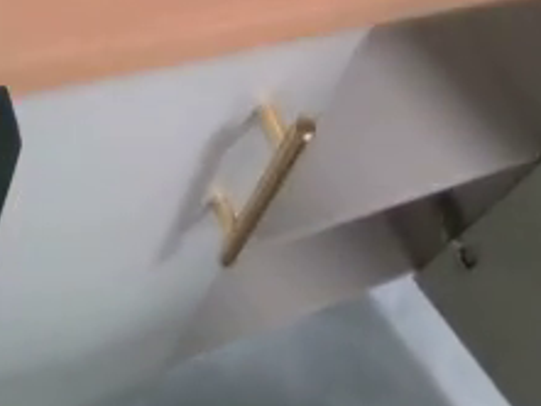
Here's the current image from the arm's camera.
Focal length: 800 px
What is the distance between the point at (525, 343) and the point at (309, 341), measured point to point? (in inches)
12.2
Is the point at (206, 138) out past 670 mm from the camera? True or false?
False
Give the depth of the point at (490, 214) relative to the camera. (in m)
0.858
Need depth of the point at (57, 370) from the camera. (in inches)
23.4
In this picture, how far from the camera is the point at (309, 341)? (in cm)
111.8
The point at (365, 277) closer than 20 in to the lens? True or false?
False
